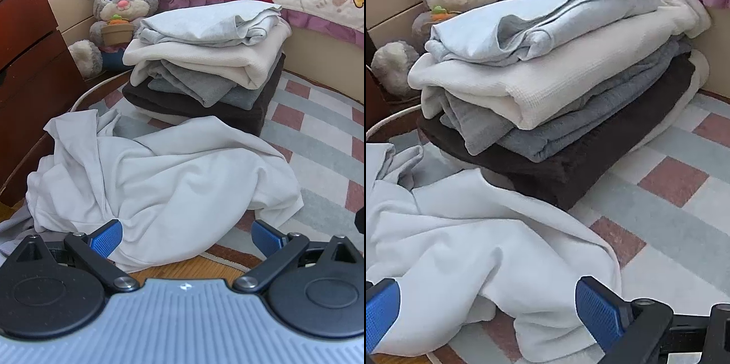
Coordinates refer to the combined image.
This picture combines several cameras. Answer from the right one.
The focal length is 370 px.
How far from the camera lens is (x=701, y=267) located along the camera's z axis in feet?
1.167

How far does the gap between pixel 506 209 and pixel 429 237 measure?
3.73 inches

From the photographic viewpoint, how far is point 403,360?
336mm

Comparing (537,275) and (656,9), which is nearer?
(537,275)

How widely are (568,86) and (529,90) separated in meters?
0.043

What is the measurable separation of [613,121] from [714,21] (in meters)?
0.255

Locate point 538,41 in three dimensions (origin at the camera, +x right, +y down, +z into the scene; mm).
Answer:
(-5, -130, 325)

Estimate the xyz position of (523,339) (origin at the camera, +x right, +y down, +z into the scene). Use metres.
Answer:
(-0.020, 0.150, 0.329)

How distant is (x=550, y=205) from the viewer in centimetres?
38.5

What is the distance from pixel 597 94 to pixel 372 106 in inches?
16.04

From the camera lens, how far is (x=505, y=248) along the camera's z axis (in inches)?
13.54

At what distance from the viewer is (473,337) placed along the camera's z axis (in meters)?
0.348

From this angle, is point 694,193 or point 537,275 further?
point 694,193

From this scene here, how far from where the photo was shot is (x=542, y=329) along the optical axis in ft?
1.101

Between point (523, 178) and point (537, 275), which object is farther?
point (523, 178)

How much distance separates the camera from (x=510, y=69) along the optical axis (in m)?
0.341

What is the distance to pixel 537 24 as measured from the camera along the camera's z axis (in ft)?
1.125

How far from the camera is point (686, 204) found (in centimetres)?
42.4

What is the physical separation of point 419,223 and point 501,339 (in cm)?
16.7

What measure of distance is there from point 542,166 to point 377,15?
0.611 m

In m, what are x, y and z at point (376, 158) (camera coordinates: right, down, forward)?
(-0.265, -0.039, 0.528)
